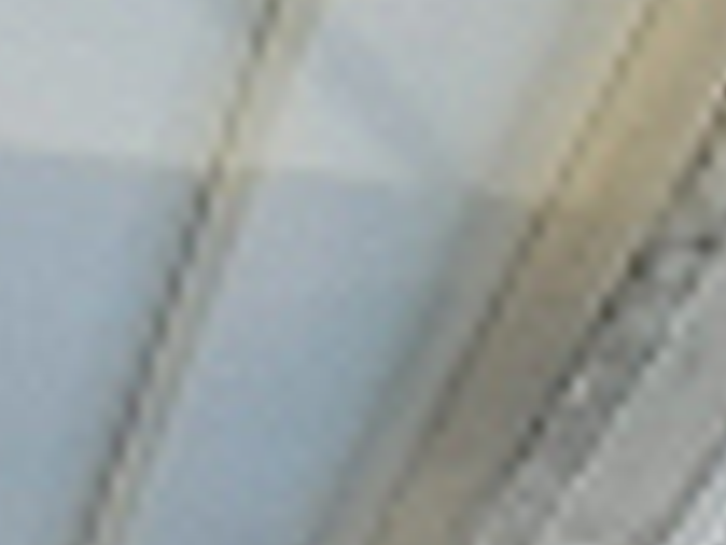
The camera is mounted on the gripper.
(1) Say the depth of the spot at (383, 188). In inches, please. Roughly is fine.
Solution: 7 in
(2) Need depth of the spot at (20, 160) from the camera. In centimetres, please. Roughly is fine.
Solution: 13 cm
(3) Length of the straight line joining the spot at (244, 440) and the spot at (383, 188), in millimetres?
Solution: 48 mm
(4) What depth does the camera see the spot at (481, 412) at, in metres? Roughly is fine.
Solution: 0.22 m
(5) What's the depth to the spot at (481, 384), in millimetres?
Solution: 218 mm
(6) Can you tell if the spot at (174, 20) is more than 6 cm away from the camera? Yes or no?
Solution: yes
